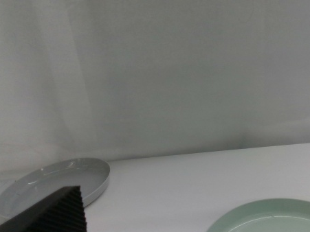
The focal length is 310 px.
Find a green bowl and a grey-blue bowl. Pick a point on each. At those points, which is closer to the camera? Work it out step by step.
Green bowl: pixel (277, 223), depth ≈ 39.6 cm
Grey-blue bowl: pixel (51, 184), depth ≈ 59.0 cm
Compare the depths: 39.6 < 59.0
Closer: green bowl
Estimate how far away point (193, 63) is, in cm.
57.7
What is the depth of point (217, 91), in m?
0.598
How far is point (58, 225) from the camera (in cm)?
10.1
